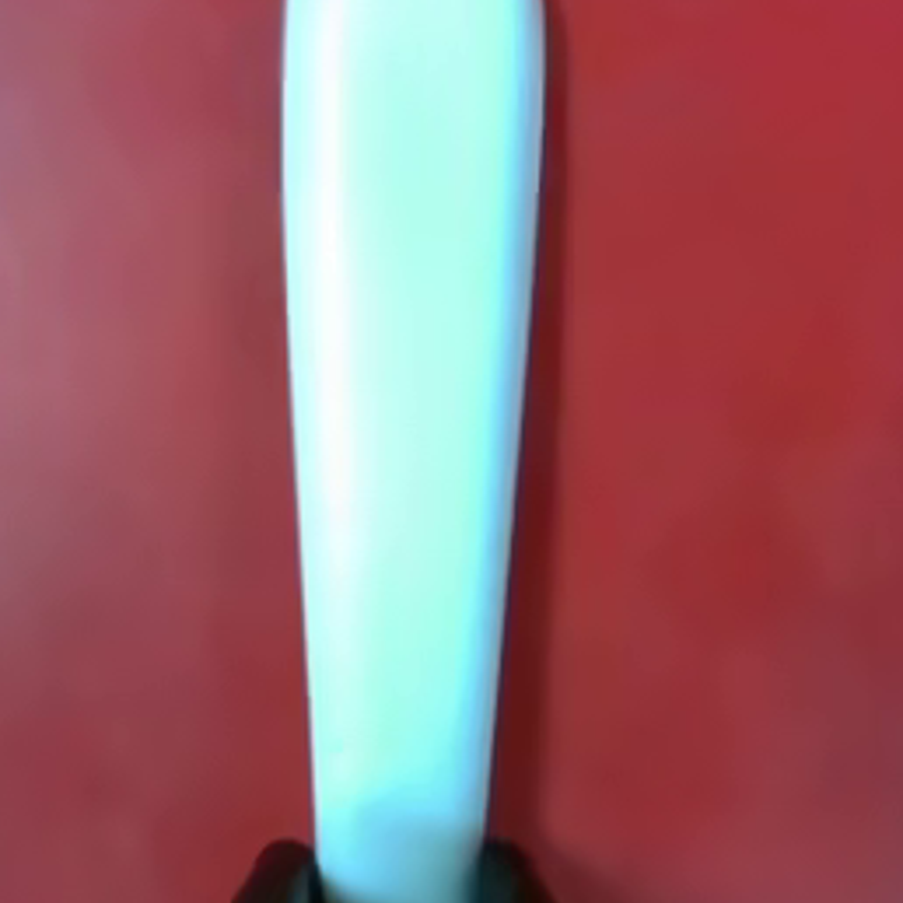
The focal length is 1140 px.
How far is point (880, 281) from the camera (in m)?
0.097
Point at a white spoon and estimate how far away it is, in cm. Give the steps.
Position in the image: (411, 36)
Edges: (299, 497), (512, 497)
Apparent span = 512 - 299 = 213 px
Physical span ~ 1.7 cm
Distance = focal length * physical span / apparent span = 1140 * 1.7 / 213 = 9.1 cm
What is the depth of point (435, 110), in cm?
8.8
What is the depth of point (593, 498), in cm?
9.8
